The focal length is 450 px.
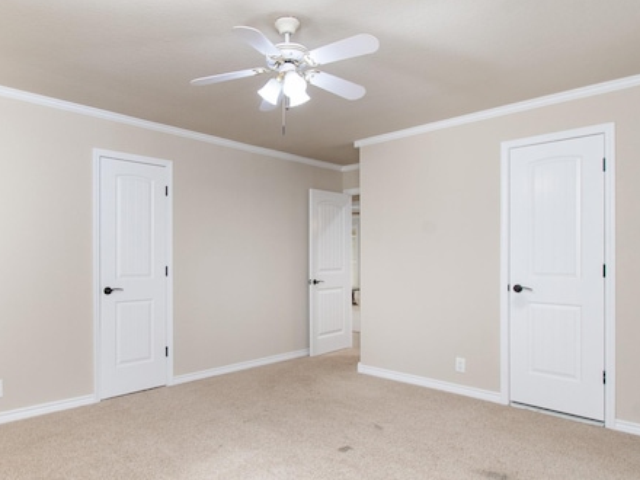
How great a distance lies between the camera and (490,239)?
408 centimetres

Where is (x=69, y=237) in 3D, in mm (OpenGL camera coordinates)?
(-2069, 18, -3519)

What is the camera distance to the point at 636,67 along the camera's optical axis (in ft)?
10.6

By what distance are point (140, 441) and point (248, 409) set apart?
93 centimetres

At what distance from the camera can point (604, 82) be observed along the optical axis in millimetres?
3491

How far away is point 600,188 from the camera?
11.6 feet

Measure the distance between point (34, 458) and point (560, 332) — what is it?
3.83 m

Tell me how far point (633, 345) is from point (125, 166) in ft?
13.8

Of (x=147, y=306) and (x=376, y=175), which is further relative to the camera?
(x=376, y=175)

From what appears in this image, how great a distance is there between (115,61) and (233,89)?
84 cm

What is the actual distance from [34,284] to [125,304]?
785 mm

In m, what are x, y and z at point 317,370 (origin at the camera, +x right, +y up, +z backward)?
(-0.04, -1.42, -4.88)

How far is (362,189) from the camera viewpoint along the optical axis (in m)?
4.93

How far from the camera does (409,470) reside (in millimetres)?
2631

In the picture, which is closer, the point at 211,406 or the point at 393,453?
the point at 393,453

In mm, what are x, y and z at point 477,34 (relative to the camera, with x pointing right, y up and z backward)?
(865, 1143, -2656)

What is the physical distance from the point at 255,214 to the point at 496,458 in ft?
10.8

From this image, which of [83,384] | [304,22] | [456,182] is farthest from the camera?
[456,182]

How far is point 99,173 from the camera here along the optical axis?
12.2 feet

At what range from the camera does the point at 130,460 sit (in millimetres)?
2596

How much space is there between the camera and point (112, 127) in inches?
151

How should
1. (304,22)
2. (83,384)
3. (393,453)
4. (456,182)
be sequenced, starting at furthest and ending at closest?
(456,182) > (83,384) > (393,453) > (304,22)

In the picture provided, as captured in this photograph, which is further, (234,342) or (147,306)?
(234,342)
